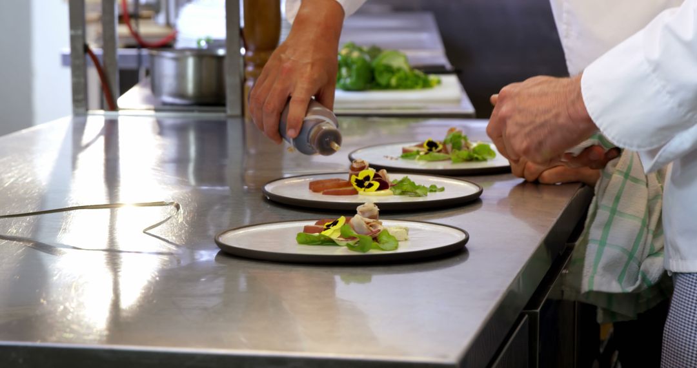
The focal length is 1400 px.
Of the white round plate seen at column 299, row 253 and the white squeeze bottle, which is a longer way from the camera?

The white squeeze bottle, I'd say.

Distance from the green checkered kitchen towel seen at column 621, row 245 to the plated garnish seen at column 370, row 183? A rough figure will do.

It's about 1ft.

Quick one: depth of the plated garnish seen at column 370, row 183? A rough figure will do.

Approximately 6ft.

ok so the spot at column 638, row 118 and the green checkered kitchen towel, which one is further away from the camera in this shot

The green checkered kitchen towel is further away.

